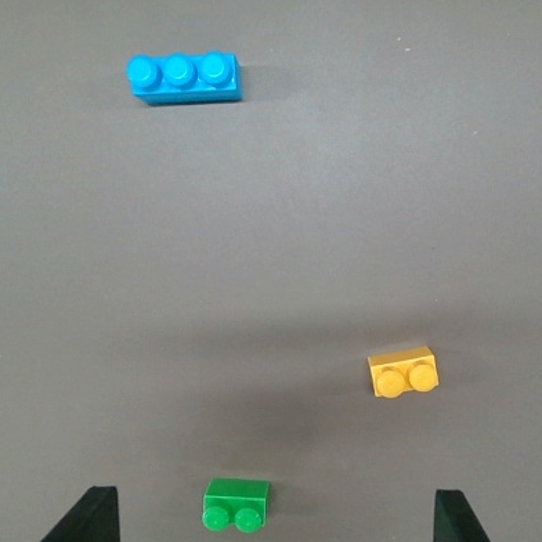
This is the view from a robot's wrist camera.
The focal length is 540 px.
**Question:** After rotating the image 360 degrees, does the green brick located at (x=232, y=501) appear to the left of the block located at (x=398, y=372)?
(a) no (b) yes
**Answer:** b

**Question:** If the arm picks up the green brick located at (x=232, y=501) and sets it down on the block located at (x=398, y=372), is its sideways motion in the image rightward?
(a) no (b) yes
**Answer:** b

**Question:** Rotating the picture 90 degrees counterclockwise, which would sit farther left, the green brick located at (x=232, y=501) or the block located at (x=398, y=372)?
(a) the block (b) the green brick
**Answer:** a

